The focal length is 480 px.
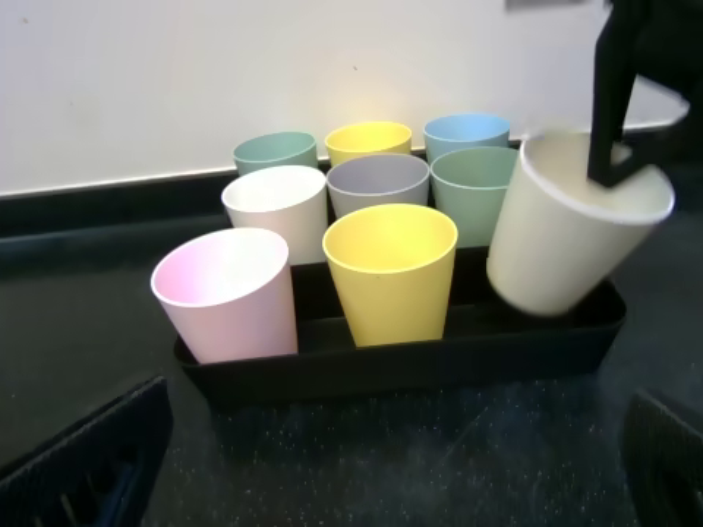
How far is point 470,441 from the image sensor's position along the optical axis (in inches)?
10.40

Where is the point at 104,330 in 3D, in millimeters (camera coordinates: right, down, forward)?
(-203, 55, 399)

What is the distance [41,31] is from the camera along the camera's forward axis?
1.670ft

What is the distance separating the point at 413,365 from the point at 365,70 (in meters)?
0.362

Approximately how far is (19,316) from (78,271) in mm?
74

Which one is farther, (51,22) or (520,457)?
(51,22)

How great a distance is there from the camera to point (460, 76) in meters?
0.525

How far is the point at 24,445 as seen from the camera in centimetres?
7.0

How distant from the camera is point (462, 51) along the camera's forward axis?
1.681 feet

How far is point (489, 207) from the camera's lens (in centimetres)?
35.5

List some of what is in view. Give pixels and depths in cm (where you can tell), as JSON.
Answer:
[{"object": "green cup", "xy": [476, 185]}, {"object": "white cup", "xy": [573, 227]}, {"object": "pink cup", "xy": [224, 293]}, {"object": "yellow cup", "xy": [388, 271]}, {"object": "black tray", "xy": [396, 372], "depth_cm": 29.3}]

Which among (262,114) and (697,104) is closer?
(697,104)

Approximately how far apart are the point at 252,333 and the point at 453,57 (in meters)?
0.392

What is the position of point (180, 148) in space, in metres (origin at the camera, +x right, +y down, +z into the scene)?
(-0.201, -0.136, 0.570)

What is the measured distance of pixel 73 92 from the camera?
540mm

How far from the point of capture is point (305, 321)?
1.222 feet

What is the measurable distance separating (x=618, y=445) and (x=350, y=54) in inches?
17.54

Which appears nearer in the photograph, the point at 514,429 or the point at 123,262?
the point at 514,429
